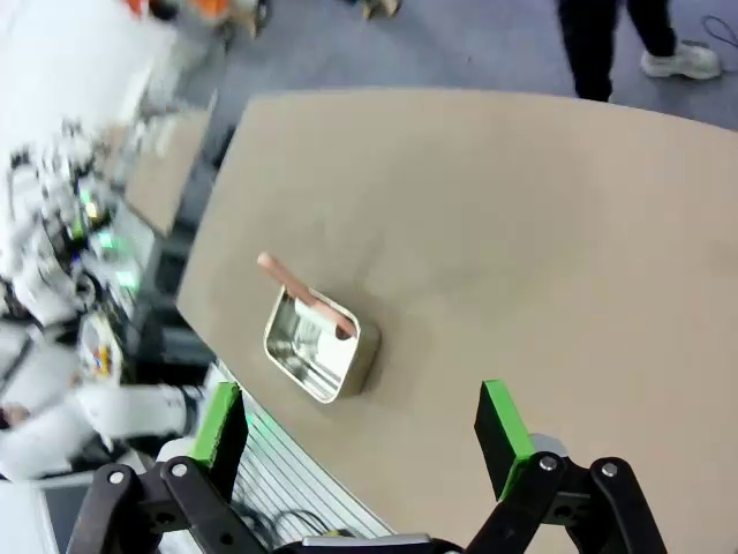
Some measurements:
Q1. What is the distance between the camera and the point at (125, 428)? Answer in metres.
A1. Approx. 0.760 metres

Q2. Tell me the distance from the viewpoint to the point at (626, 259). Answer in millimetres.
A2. Approx. 371 millimetres

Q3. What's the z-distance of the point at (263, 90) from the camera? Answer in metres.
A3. Approx. 2.881 metres

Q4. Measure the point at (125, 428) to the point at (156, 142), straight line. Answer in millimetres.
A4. Approx. 1874 millimetres

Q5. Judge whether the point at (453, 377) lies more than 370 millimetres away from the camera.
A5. Yes

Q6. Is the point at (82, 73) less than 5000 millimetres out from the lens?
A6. Yes

